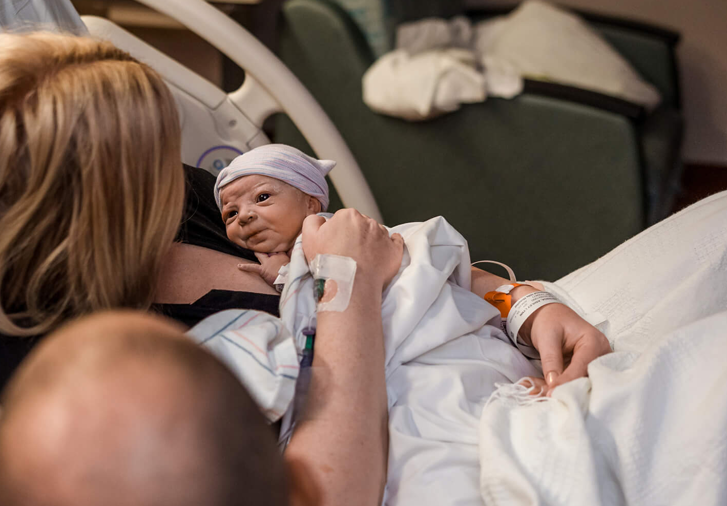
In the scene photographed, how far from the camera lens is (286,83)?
5.71 ft

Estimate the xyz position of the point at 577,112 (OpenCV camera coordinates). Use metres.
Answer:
(0.55, -0.36, 2.53)

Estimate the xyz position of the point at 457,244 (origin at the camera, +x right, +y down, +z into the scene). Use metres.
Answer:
(0.12, -0.01, 1.27)

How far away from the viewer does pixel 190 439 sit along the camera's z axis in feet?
1.69

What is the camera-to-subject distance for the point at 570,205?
2622mm

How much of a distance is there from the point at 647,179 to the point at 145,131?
6.54 ft

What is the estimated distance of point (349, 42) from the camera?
2.59 m

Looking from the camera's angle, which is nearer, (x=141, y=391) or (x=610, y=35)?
(x=141, y=391)

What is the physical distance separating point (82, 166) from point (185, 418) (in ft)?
1.67

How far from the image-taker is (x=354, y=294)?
3.51 ft

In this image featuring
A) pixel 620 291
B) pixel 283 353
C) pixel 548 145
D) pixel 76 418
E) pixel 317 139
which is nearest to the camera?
pixel 76 418

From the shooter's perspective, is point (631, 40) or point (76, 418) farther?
point (631, 40)

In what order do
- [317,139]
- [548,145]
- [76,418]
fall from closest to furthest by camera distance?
1. [76,418]
2. [317,139]
3. [548,145]

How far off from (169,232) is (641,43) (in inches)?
109

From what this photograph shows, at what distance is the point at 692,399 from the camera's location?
95 cm

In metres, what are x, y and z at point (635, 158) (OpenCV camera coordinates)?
(0.69, -0.24, 2.53)

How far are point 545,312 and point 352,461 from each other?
41cm

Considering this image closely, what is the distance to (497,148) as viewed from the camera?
8.56 feet

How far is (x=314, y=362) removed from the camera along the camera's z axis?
1.01 m

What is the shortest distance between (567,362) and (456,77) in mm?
1417

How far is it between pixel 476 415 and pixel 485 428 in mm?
72

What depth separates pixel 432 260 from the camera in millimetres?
1222
